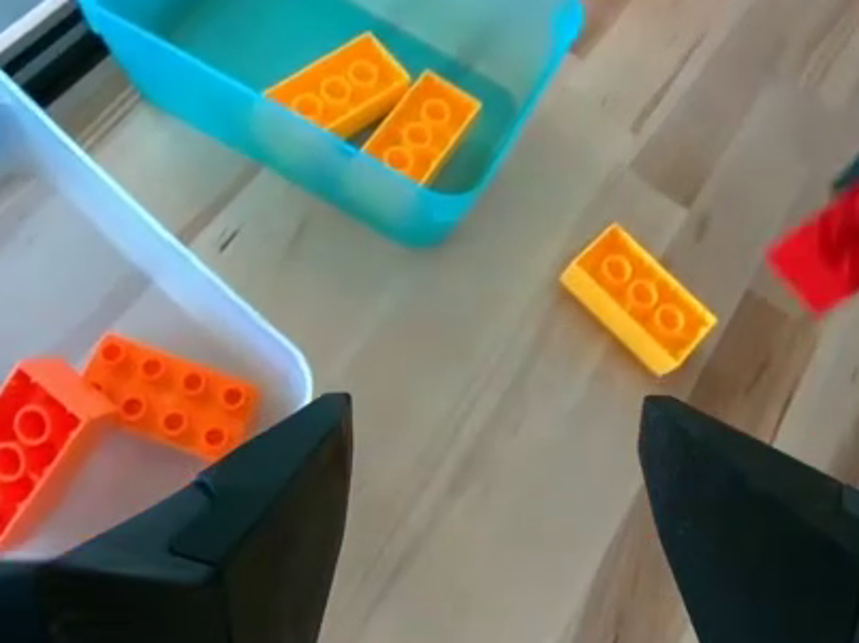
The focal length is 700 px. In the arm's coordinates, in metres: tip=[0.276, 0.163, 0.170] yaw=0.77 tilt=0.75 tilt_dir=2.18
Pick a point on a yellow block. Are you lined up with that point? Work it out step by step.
Yellow block: at (347, 88)
Going straight down, the gripper lands at: (405, 528)
Gap right in the image: about -0.035 m
Gap up in the image: about 0.191 m
Image right, in the arm's axes = (cos(yaw), sin(yaw)) = (cos(0.77), sin(0.77)) = (0.718, 0.696)
Image up, in the arm's axes = (-sin(yaw), cos(yaw)) = (-0.696, 0.718)
Move = gap right * image right + gap up * image up = -0.035 * (0.718, 0.696) + 0.191 * (-0.696, 0.718) = (-0.158, 0.113) m
New position = tip + move = (0.276, 0.163) + (-0.158, 0.113) = (0.118, 0.276) m
Length of the move = sqrt((-0.158)^2 + 0.113^2) = 0.194 m
Lined up (within 0.02 m)? 0.194 >= 0.02, so no
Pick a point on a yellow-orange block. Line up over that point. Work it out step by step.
Yellow-orange block: at (618, 280)
Going straight down, the gripper lands at: (405, 528)
Gap right in the image: about 0.091 m
Gap up in the image: about 0.105 m
Image right, in the arm's axes = (cos(yaw), sin(yaw)) = (cos(0.77), sin(0.77)) = (0.718, 0.696)
Image up, in the arm's axes = (-sin(yaw), cos(yaw)) = (-0.696, 0.718)
Move = gap right * image right + gap up * image up = 0.091 * (0.718, 0.696) + 0.105 * (-0.696, 0.718) = (-0.008, 0.139) m
New position = tip + move = (0.276, 0.163) + (-0.008, 0.139) = (0.268, 0.302) m
Length of the move = sqrt((-0.008)^2 + 0.139^2) = 0.139 m
Already lined up (within 0.02 m)? 0.139 >= 0.02, so no
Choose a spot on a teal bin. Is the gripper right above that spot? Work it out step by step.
Teal bin: at (223, 1)
Going straight down, the gripper lands at: (405, 528)
Gap right in the image: about -0.100 m
Gap up in the image: about 0.253 m
Image right, in the arm's axes = (cos(yaw), sin(yaw)) = (cos(0.77), sin(0.77)) = (0.718, 0.696)
Image up, in the arm's axes = (-sin(yaw), cos(yaw)) = (-0.696, 0.718)
Move = gap right * image right + gap up * image up = -0.100 * (0.718, 0.696) + 0.253 * (-0.696, 0.718) = (-0.248, 0.112) m
New position = tip + move = (0.276, 0.163) + (-0.248, 0.112) = (0.028, 0.275) m
Length of the move = sqrt((-0.248)^2 + 0.112^2) = 0.272 m
Lined up (within 0.02 m)? 0.272 >= 0.02, so no
